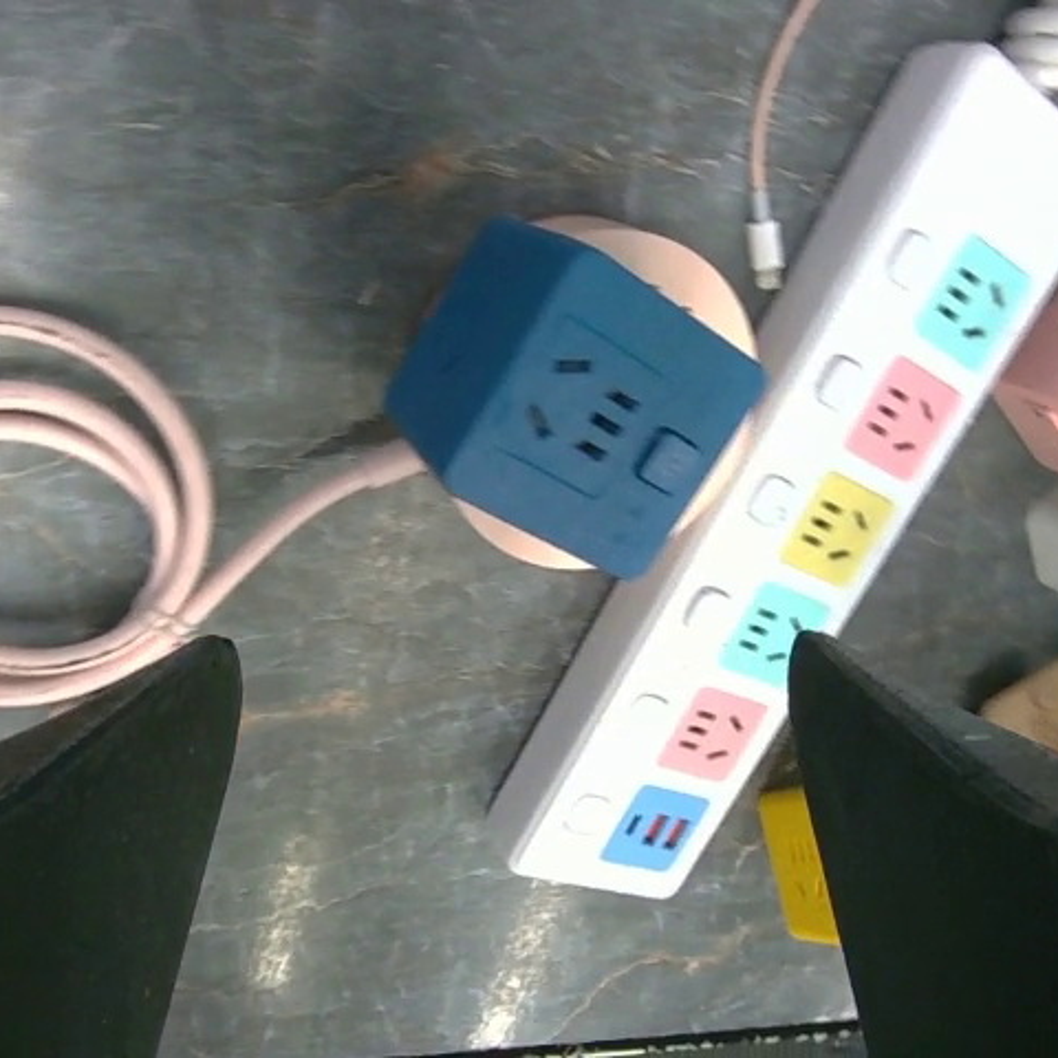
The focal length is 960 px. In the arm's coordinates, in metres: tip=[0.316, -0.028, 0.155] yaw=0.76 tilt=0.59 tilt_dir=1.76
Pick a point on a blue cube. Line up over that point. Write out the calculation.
Blue cube: pixel (574, 397)
Spot straight below the gripper: (340, 416)
Gap right in the picture: about 0.035 m
Gap up in the picture: about 0.024 m
Picture right, in the arm's axes = (cos(yaw), sin(yaw)) = (cos(0.76), sin(0.76)) = (0.725, 0.689)
Picture up, in the arm's axes = (-sin(yaw), cos(yaw)) = (-0.689, 0.725)
Move = gap right * picture right + gap up * picture up = 0.035 * (0.725, 0.689) + 0.024 * (-0.689, 0.725) = (0.009, 0.042) m
New position = tip + move = (0.316, -0.028) + (0.009, 0.042) = (0.325, 0.014) m
Length of the move = sqrt(0.009^2 + 0.042^2) = 0.043 m
Already lined up (within 0.02 m)? 0.043 >= 0.02, so no
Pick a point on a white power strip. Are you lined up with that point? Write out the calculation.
White power strip: pixel (832, 441)
Spot straight below the gripper: (340, 416)
Gap right in the picture: about 0.150 m
Gap up in the picture: about -0.016 m
Picture right, in the arm's axes = (cos(yaw), sin(yaw)) = (cos(0.76), sin(0.76)) = (0.725, 0.689)
Picture up, in the arm's axes = (-sin(yaw), cos(yaw)) = (-0.689, 0.725)
Move = gap right * picture right + gap up * picture up = 0.150 * (0.725, 0.689) + (-0.016) * (-0.689, 0.725) = (0.120, 0.092) m
New position = tip + move = (0.316, -0.028) + (0.120, 0.092) = (0.436, 0.064) m
Length of the move = sqrt(0.120^2 + 0.092^2) = 0.151 m
Lined up (within 0.02 m)? 0.151 >= 0.02, so no
